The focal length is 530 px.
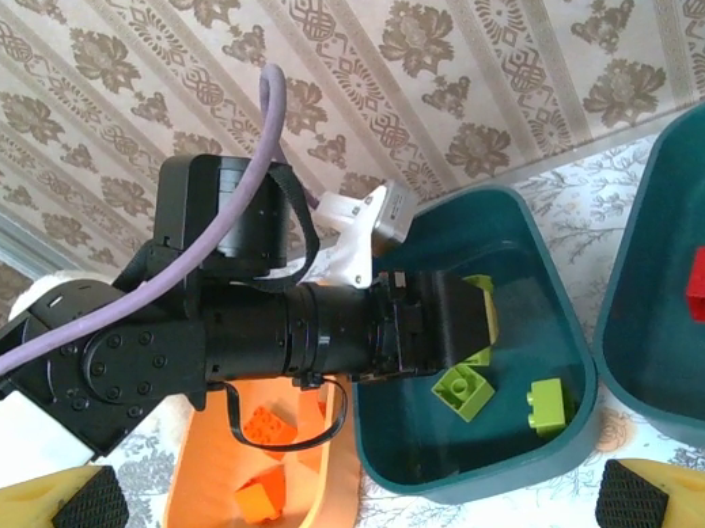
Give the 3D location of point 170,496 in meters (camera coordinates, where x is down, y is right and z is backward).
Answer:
(0.193, -0.151, -0.431)

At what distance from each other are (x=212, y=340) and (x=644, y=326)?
0.908 ft

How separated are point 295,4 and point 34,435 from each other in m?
0.401

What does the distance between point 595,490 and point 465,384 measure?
0.110 m

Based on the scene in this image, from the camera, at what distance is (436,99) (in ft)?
1.708

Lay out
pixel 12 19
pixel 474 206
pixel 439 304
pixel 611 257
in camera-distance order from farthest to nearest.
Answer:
pixel 12 19
pixel 474 206
pixel 611 257
pixel 439 304

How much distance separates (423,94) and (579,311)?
0.833 ft

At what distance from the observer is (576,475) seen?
331mm

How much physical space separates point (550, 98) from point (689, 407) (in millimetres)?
306

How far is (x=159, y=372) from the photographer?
0.772ft

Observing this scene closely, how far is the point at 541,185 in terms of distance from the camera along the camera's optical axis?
50.6 cm

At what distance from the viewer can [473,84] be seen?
1.649 ft

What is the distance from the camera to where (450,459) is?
1.256 ft

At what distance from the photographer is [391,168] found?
23.37 inches

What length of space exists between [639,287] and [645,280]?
0.038 ft

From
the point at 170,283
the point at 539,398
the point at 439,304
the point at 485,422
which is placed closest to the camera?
the point at 170,283

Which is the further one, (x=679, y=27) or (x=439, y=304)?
(x=679, y=27)

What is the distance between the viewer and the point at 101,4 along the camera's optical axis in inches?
19.51

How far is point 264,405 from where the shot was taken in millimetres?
525

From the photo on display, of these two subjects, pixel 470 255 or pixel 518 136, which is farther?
pixel 518 136

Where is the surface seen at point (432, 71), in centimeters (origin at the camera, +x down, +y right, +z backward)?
(-17.9, 7.4, -49.8)

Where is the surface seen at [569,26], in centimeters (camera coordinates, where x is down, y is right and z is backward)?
(-20.0, 18.3, -44.9)

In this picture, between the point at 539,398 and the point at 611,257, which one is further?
the point at 611,257
